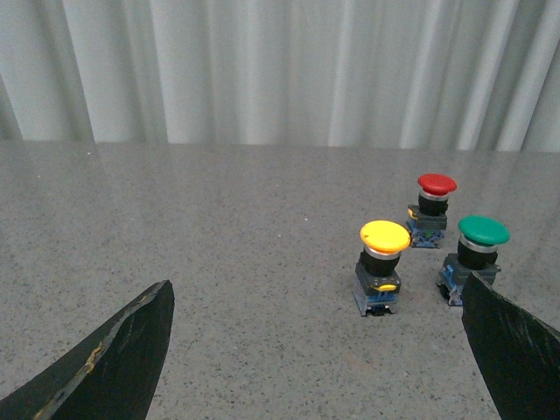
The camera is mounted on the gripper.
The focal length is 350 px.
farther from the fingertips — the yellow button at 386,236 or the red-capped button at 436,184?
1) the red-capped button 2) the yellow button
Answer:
1
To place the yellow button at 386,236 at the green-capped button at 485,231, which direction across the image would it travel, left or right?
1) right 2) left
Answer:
1
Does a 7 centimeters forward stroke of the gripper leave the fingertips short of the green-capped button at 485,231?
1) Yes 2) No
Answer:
1
